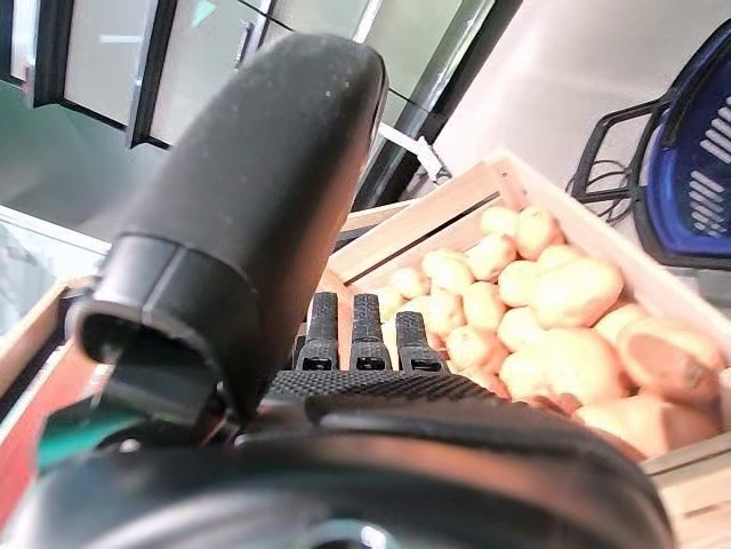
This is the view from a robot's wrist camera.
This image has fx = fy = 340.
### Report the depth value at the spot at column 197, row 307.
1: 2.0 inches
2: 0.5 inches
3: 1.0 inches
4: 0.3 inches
1

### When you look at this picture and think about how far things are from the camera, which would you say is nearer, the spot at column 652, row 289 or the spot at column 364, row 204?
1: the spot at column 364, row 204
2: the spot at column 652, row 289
2

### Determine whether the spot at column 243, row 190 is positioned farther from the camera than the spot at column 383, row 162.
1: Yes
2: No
2

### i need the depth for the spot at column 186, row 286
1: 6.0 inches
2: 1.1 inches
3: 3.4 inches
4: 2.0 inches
4

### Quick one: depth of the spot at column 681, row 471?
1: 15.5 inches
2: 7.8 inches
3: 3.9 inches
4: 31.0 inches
2

